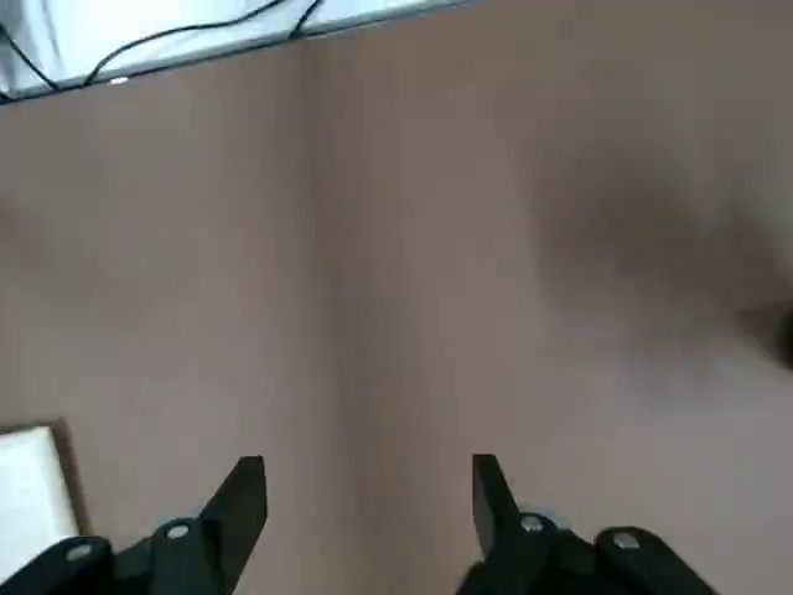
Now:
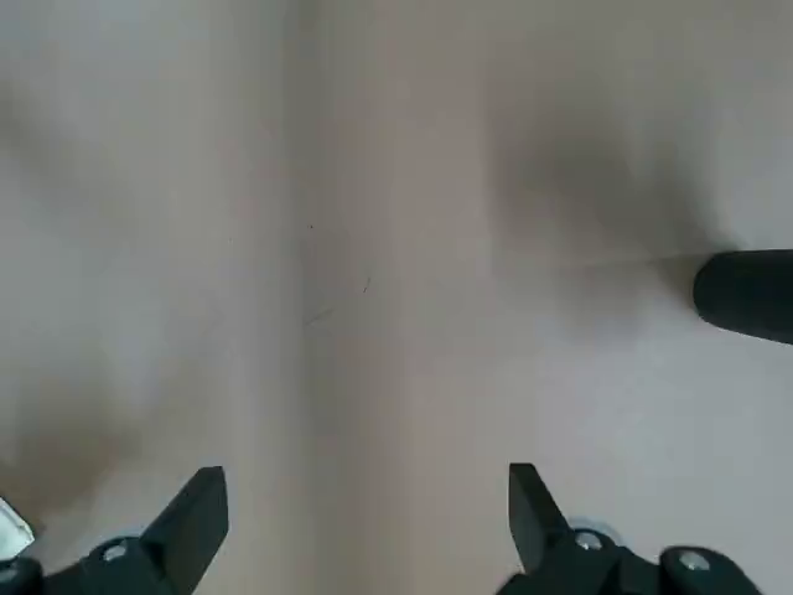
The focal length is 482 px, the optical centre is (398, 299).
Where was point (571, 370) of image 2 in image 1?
[640, 440]
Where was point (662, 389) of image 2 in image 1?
[748, 455]
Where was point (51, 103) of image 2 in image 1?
[52, 203]
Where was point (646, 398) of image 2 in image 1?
[730, 466]
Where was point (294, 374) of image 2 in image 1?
[333, 467]
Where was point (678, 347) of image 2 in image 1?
[764, 407]
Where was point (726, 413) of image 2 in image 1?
out of view
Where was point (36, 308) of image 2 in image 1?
[60, 416]
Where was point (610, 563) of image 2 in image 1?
on the gripper
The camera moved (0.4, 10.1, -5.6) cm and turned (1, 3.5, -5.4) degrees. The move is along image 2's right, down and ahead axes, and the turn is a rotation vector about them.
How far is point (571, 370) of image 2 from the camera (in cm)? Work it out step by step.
Match in image 1: (640, 440)
Lens distortion: small
With the camera's turn undone = (640, 440) rotated by (-1, -3.5, 5.4) degrees = (591, 466)
Shift in y = 466 - 370 = 96 px
Pixels from centre = 466 - 299 = 167 px
Depth = (focal length * move down - pixels from centre * move ahead) / shift = (482 * 10.1 - 167 * (-5.6)) / 96 = (4868.2 - (-935.2)) / 96 = 5803.4 / 96 = 60.5 cm
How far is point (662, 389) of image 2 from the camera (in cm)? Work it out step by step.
Match in image 1: (748, 455)
Lens distortion: small
With the camera's turn undone = (748, 455) rotated by (-1, -3.5, 5.4) degrees = (691, 488)
Shift in y = 488 - 389 = 99 px
Pixels from centre = 488 - 299 = 189 px
Depth = (focal length * move down - pixels from centre * move ahead) / shift = (482 * 10.1 - 189 * (-5.6)) / 99 = (4868.2 - (-1058.4)) / 99 = 5926.6 / 99 = 59.9 cm
